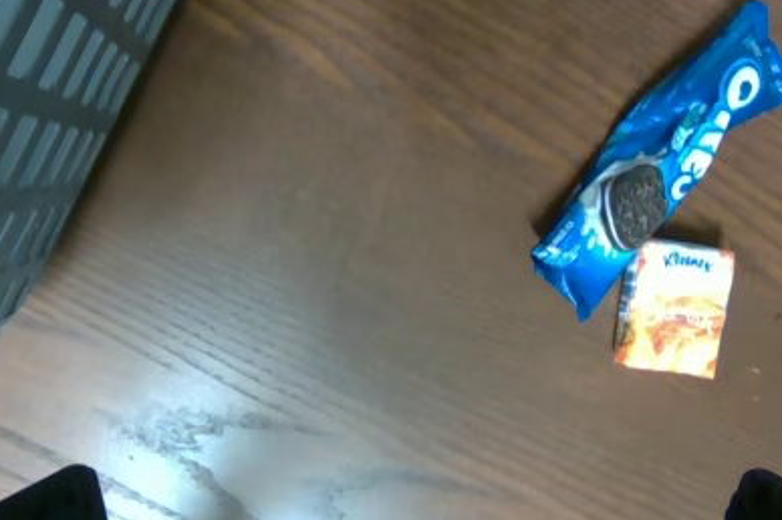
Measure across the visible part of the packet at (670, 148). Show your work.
True span ≈ 17.8 cm
Edge pixels: (547, 278), (772, 42)
Span in the image = √((772 - 547)² + (278 - 42)²) = 326 px
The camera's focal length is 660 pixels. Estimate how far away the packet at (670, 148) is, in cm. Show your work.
Distance = focal length × true span / span in the image = 660 × 17.8 / 326 = 36.0 cm
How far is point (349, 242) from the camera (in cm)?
36.5
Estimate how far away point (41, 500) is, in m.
0.085
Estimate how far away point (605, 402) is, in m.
0.391
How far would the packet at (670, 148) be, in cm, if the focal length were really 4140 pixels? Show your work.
Distance = focal length × true span / span in the image = 4140 × 17.8 / 326 = 226.0 cm
